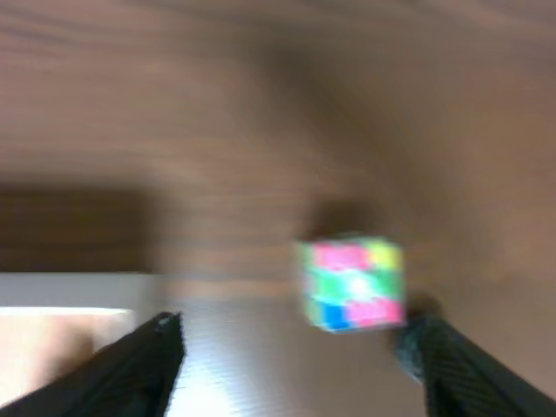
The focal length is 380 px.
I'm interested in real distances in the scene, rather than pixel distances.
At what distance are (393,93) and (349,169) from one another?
0.079 meters

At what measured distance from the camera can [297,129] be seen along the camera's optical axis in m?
0.304

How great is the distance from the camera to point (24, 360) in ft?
0.876

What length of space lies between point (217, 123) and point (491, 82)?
0.833 ft

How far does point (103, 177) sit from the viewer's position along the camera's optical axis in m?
0.279

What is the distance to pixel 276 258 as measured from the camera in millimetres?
300

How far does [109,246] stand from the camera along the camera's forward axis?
0.917ft

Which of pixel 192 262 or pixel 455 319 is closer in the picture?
pixel 192 262

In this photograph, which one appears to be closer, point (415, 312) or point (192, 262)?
point (192, 262)

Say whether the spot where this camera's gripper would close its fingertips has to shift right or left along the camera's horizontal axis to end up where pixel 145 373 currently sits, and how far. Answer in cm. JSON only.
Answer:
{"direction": "left", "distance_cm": 3.3}

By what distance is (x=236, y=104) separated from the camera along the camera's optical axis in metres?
0.296

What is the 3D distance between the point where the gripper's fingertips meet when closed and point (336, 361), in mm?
236

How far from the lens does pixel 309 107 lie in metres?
0.306

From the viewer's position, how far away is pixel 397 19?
320 millimetres

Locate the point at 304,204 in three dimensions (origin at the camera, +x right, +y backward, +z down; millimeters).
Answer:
(22, -304, -3)

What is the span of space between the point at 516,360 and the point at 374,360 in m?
0.144

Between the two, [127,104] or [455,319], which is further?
[455,319]

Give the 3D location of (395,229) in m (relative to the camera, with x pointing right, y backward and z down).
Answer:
(0.101, -0.318, 0.018)

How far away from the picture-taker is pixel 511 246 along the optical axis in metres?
0.338

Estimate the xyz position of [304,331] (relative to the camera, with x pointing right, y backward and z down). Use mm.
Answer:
(22, -303, 100)

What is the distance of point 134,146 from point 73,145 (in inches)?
1.63

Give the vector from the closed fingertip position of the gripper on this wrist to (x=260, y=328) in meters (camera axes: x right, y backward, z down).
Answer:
(-0.019, -0.202, 0.060)

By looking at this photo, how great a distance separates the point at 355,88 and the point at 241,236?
0.155 meters

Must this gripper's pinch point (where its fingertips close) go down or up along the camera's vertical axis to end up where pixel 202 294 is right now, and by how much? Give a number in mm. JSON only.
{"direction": "down", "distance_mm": 31}

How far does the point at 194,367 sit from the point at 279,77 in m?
0.236
